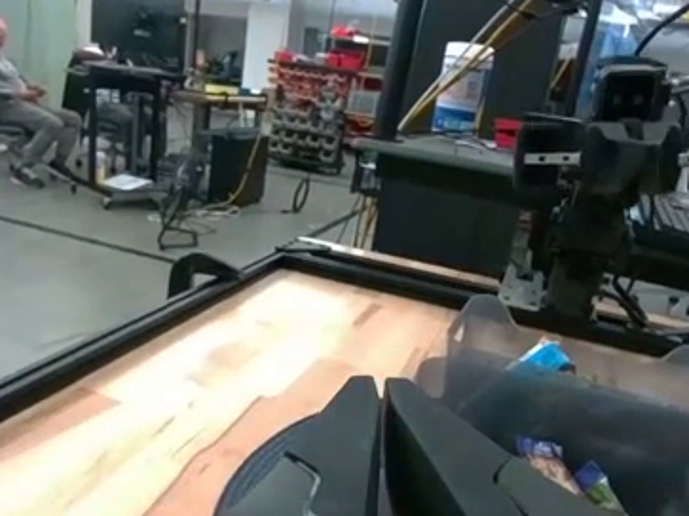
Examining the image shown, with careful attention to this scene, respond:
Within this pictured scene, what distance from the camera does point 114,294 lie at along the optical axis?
2.26 metres

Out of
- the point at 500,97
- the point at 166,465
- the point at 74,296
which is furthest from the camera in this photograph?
the point at 74,296

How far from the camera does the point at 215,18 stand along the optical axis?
410.0 cm

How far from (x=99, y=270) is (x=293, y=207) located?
4.106 feet

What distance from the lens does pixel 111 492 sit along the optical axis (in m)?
0.35

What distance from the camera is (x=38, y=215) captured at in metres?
2.89

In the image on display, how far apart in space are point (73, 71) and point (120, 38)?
365mm

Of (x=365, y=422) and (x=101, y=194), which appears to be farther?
(x=101, y=194)

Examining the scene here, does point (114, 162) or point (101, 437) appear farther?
point (114, 162)

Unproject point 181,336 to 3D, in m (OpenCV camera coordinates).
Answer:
(-0.147, 0.071, 0.547)

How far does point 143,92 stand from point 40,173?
792 mm

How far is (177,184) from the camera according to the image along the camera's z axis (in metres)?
3.40

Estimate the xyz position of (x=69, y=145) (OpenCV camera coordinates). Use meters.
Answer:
(-1.749, -0.714, 3.884)

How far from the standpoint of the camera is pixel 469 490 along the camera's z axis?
6.5 centimetres

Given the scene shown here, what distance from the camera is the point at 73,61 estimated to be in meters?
3.88

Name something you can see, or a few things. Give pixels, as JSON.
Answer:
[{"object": "table", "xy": [323, 351]}]

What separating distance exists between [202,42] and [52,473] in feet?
13.54

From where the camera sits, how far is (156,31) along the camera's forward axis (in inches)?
151.30
